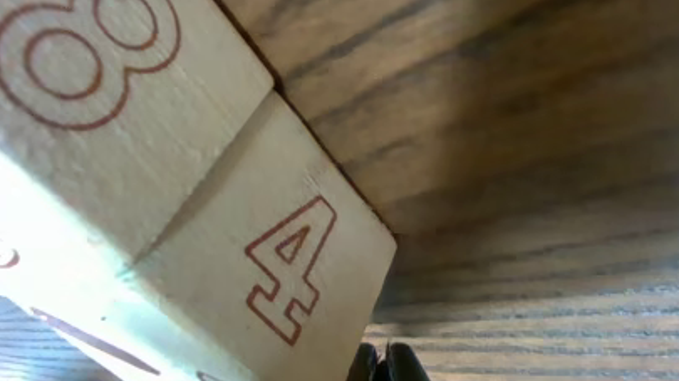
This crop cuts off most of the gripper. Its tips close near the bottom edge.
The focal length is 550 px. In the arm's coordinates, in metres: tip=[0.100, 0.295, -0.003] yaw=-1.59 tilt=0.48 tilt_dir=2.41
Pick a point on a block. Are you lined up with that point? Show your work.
Block: at (227, 324)
Spot straight below the gripper: (393, 325)
Error right in the picture ≈ -0.010 m
Error up in the picture ≈ 0.040 m
Picture right, in the arm's axes = (cos(yaw), sin(yaw)) = (cos(-1.59), sin(-1.59)) = (-0.019, -1.000)
Picture up, in the arm's axes = (-sin(yaw), cos(yaw)) = (1.000, -0.019)
Move = error right * picture right + error up * picture up = -0.010 * (-0.019, -1.000) + 0.040 * (1.000, -0.019) = (0.040, 0.009) m
Target = tip + move = (0.100, 0.295) + (0.040, 0.009) = (0.140, 0.304) m
Distance to move = sqrt(0.040^2 + 0.009^2) = 0.041 m
Lined up (within 0.02 m)? 0.041 >= 0.02, so no
